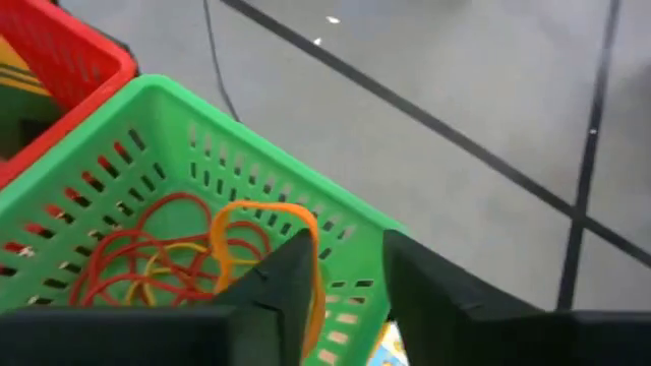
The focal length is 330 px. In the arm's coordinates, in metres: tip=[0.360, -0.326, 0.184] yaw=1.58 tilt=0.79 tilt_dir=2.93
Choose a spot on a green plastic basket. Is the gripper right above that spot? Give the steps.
Green plastic basket: at (175, 146)
Where the gripper would land: (341, 250)
Error right in the picture ≈ -0.068 m
Error up in the picture ≈ 0.042 m
Picture right, in the arm's axes = (cos(yaw), sin(yaw)) = (cos(1.58), sin(1.58)) = (-0.009, 1.000)
Picture up, in the arm's axes = (-sin(yaw), cos(yaw)) = (-1.000, -0.009)
Move = error right · picture right + error up · picture up = -0.068 · (-0.009, 1.000) + 0.042 · (-1.000, -0.009) = (-0.041, -0.068) m
Target = tip + move = (0.360, -0.326) + (-0.041, -0.068) = (0.319, -0.394) m
Distance to move = √((-0.041)² + (-0.068)²) = 0.079 m
Lined up (within 0.02 m)? 0.079 ≥ 0.02, so no
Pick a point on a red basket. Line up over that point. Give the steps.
Red basket: at (82, 67)
Where the gripper would land: (341, 250)
Error right in the picture ≈ -0.102 m
Error up in the picture ≈ 0.064 m
Picture right, in the arm's axes = (cos(yaw), sin(yaw)) = (cos(1.58), sin(1.58)) = (-0.009, 1.000)
Picture up, in the arm's axes = (-sin(yaw), cos(yaw)) = (-1.000, -0.009)
Move = error right · picture right + error up · picture up = -0.102 · (-0.009, 1.000) + 0.064 · (-1.000, -0.009) = (-0.063, -0.103) m
Target = tip + move = (0.360, -0.326) + (-0.063, -0.103) = (0.297, -0.429) m
Distance to move = √((-0.063)² + (-0.103)²) = 0.121 m
Lined up before the move (within 0.02 m)? 0.121 ≥ 0.02, so no
